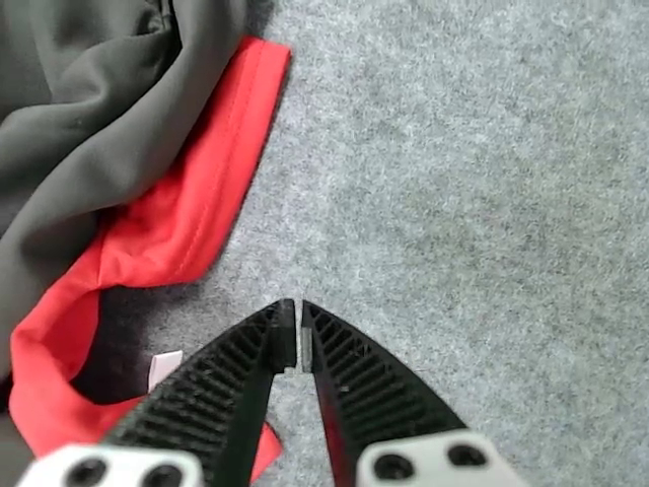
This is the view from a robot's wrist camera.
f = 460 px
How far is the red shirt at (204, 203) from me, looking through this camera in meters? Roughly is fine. 0.18
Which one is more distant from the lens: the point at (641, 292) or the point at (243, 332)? point at (641, 292)
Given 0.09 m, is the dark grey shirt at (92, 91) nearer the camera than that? no
